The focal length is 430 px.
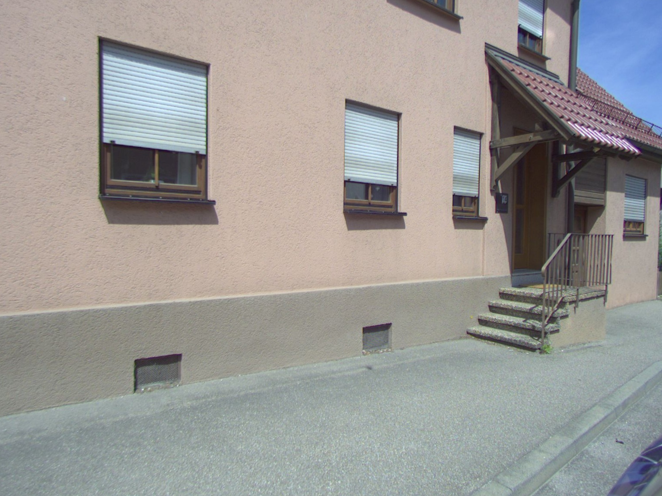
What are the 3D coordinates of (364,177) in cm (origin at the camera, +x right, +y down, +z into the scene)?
(39, -80, 506)

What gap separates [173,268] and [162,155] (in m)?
0.96

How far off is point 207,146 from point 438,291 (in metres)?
3.52

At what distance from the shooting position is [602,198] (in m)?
9.15

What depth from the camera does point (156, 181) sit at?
3.69m

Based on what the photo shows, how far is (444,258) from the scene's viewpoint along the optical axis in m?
5.95

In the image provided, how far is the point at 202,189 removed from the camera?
389 centimetres

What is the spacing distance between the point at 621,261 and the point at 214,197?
9.53m

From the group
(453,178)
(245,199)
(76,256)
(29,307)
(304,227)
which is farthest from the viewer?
(453,178)

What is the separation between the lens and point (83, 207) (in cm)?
329

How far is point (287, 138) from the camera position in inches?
172

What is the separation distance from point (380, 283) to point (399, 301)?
394 mm

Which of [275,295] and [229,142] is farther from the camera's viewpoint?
[275,295]

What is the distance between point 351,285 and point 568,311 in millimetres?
3147

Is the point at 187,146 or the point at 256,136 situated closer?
the point at 187,146

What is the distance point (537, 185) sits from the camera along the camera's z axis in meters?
7.66

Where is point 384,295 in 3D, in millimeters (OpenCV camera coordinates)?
(645, 545, 5226)

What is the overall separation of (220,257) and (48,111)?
1.77m

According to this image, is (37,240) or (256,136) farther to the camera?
(256,136)

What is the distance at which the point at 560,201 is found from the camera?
7886mm

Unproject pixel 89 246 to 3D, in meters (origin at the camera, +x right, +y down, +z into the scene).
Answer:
(-1.93, -0.01, 3.33)

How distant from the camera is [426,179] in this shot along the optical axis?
5652 millimetres

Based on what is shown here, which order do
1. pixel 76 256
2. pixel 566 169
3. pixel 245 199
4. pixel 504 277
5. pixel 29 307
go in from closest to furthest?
pixel 29 307 < pixel 76 256 < pixel 245 199 < pixel 504 277 < pixel 566 169
